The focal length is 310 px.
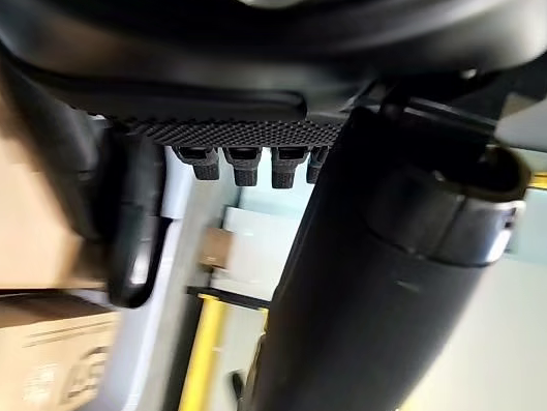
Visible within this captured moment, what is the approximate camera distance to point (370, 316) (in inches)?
2.80

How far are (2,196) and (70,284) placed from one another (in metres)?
0.154

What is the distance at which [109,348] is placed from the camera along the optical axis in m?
0.459

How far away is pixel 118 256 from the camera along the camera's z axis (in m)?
0.455

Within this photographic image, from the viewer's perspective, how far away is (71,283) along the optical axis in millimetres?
412

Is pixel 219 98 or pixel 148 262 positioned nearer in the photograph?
pixel 219 98

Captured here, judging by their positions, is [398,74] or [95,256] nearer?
[398,74]

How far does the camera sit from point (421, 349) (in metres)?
0.071

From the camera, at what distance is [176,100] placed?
6.3 cm

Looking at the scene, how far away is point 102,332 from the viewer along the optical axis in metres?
0.439

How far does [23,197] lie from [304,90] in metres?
0.380

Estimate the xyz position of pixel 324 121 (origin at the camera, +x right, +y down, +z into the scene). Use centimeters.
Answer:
(1.1, -1.8, 6.9)

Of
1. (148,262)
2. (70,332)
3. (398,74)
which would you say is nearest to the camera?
(398,74)

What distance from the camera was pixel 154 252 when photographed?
0.490 m

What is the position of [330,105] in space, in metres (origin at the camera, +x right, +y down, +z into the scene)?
(0.011, -0.020, 0.061)

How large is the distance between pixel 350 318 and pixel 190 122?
60 mm

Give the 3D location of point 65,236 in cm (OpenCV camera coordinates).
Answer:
(-25.9, 3.9, 38.5)

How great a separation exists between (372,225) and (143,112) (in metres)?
0.054

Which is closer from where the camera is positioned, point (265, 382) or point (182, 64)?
point (182, 64)

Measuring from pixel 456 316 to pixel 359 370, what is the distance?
0.084 ft

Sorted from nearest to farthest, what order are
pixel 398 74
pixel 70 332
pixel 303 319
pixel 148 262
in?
pixel 398 74
pixel 303 319
pixel 70 332
pixel 148 262

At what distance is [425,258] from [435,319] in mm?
15

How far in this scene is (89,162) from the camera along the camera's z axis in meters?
0.373
